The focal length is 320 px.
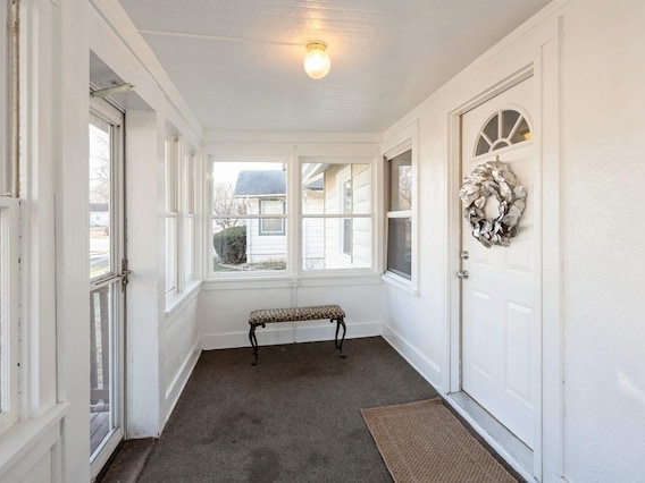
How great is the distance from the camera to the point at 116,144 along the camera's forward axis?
6.18 feet

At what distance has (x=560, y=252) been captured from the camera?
4.80ft

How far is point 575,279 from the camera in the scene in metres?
1.40

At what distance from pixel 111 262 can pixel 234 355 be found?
1765 millimetres

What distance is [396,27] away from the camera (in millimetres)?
1658

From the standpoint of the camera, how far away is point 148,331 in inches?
77.1

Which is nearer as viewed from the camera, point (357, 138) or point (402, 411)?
point (402, 411)

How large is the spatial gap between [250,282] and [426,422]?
2.12 metres

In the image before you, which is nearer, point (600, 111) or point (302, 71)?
point (600, 111)

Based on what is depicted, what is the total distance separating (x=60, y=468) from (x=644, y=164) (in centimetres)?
228

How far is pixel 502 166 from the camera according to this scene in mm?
1937

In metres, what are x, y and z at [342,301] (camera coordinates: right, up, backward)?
(0.22, -0.68, -3.67)

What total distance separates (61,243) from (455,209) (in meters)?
2.28

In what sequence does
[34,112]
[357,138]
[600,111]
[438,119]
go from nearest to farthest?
[34,112]
[600,111]
[438,119]
[357,138]

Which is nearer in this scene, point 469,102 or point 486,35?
point 486,35

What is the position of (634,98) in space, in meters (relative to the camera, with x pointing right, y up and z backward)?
(1.15, 0.53, -1.18)

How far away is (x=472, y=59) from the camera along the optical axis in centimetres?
200

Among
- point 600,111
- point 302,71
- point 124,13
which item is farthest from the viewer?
point 302,71

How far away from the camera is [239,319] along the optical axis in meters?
3.46

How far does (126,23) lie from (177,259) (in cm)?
170

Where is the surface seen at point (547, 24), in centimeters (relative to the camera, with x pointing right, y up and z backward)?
(106, 102, -151)

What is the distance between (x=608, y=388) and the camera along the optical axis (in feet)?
4.19

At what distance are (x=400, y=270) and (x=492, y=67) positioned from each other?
207 cm
